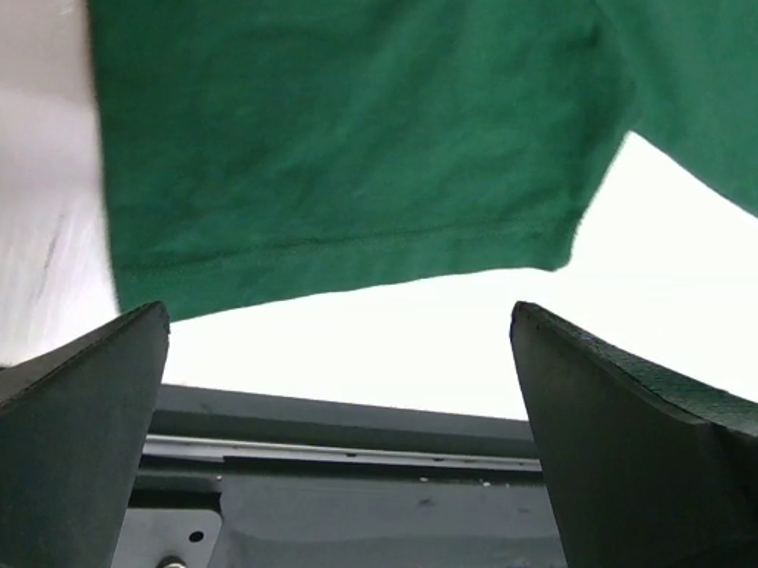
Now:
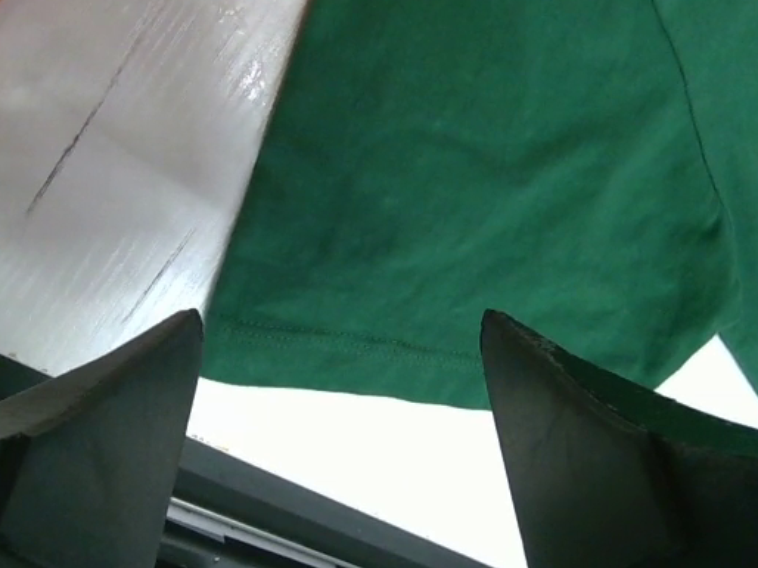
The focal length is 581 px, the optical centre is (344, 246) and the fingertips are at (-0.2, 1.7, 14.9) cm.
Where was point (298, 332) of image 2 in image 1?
[206, 259]
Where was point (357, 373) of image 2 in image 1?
[280, 280]
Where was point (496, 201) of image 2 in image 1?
[354, 75]
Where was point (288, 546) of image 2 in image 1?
[292, 449]
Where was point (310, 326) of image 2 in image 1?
[216, 251]
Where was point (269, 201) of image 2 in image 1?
[124, 145]
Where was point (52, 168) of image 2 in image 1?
out of view
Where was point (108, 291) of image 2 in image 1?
[13, 272]
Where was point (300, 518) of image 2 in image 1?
[294, 423]
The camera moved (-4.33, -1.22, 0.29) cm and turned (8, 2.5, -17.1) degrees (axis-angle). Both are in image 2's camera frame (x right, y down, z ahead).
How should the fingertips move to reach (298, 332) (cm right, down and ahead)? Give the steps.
In image 1: (206, 259)
Lens distortion: small
Corrected for the turn = (206, 259) rotated by (-8, -2.5, 17.1) degrees = (168, 294)
Disparity in x = 168 − 298 = -130 px
Pixels from centre = 168 − 344 = -176 px
Depth = (focal length × move right − pixels from centre × move ahead) / disparity = (581 × (-4.33) − (-176) × 0.29) / (-130) = (-2515.73 − (-51.04)) / (-130) = -2464.69 / (-130) = 19.0 cm
Right of the camera = (x − centre x) × depth / focal length = (298 − 344) × 19.0 / 581 = -1.5 cm
Down from the camera = (y − centre y) × depth / focal length = (332 − 246) × 19.0 / 581 = 2.8 cm
Offset = (right, down, depth) − fingertips = (-1.5, 2.8, 19.0) − (-0.2, 1.7, 14.9) = (-1.3, 1.1, 4.1) cm
Would the fingertips close on that exact spot? no
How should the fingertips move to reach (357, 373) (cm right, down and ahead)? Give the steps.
In image 1: (280, 280)
Lens distortion: small
Corrected for the turn = (280, 280) rotated by (-8, -2.5, 17.1) degrees = (234, 337)
Disparity in x = 234 − 357 = -123 px
Pixels from centre = 234 − 344 = -110 px
Depth = (focal length × move right − pixels from centre × move ahead) / disparity = (581 × (-4.33) − (-110) × 0.29) / (-123) = (-2515.73 − (-31.9)) / (-123) = -2483.83 / (-123) = 20.2 cm
Right of the camera = (x − centre x) × depth / focal length = (357 − 344) × 20.2 / 581 = 0.5 cm
Down from the camera = (y − centre y) × depth / focal length = (373 − 246) × 20.2 / 581 = 4.4 cm
Offset = (right, down, depth) − fingertips = (0.5, 4.4, 20.2) − (-0.2, 1.7, 14.9) = (0.7, 2.7, 5.3) cm
Would the fingertips close on that exact spot? no
